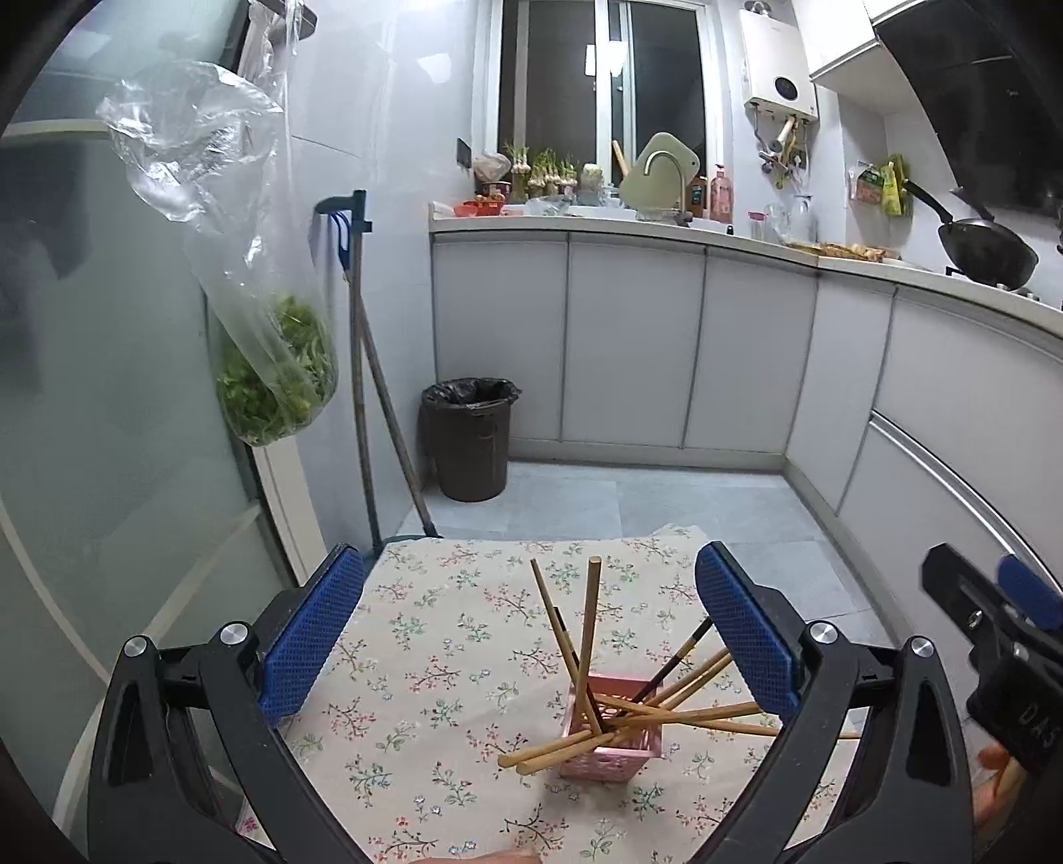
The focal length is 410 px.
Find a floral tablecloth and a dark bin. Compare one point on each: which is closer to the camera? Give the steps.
Floral tablecloth: at (425, 652), depth ≈ 41.5 cm
Dark bin: at (468, 438), depth ≈ 107.8 cm
Compare the depths: 41.5 < 107.8
Closer: floral tablecloth
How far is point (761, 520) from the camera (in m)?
1.072
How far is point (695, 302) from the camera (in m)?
1.101
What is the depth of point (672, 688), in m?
0.252
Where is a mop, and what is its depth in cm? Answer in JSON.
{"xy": [357, 371], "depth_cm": 62.3}
